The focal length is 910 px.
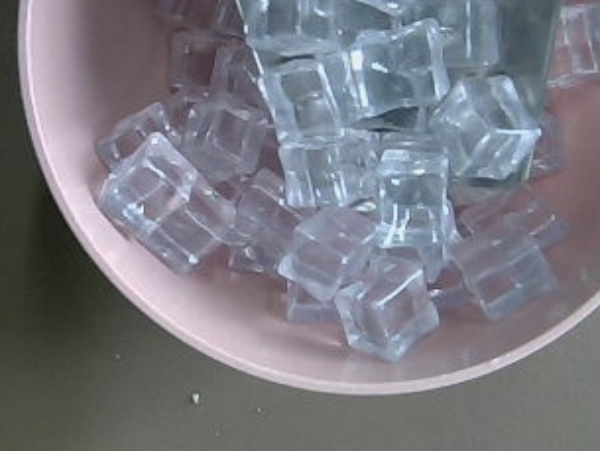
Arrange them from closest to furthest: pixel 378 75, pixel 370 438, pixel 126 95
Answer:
pixel 378 75 → pixel 126 95 → pixel 370 438

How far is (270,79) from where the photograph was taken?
0.901 feet

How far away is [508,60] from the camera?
27.9 centimetres

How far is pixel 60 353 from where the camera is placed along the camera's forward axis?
35.4 centimetres

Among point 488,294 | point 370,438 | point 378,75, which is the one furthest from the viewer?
point 370,438

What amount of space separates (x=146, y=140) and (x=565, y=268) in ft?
0.455

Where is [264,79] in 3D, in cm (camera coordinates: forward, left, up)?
(27.5, 1.1, 4.4)

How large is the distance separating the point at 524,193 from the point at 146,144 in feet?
0.403

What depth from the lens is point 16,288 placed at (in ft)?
1.149

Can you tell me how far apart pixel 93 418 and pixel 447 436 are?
0.468 feet

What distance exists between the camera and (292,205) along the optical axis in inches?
11.16

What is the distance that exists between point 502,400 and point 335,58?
17.3 centimetres

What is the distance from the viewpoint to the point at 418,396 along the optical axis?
0.372 meters

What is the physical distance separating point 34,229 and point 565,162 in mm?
199

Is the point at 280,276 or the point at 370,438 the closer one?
the point at 280,276

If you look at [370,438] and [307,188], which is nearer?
[307,188]

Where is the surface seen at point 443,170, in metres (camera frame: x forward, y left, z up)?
(0.280, -0.043, 0.017)

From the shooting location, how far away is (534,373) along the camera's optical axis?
14.83 inches

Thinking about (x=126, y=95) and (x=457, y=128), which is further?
(x=126, y=95)

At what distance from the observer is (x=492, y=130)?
27.3 cm

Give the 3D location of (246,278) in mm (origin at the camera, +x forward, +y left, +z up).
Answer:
(311, 18, -18)

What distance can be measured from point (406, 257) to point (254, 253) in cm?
5.2

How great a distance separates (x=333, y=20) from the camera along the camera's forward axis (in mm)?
272
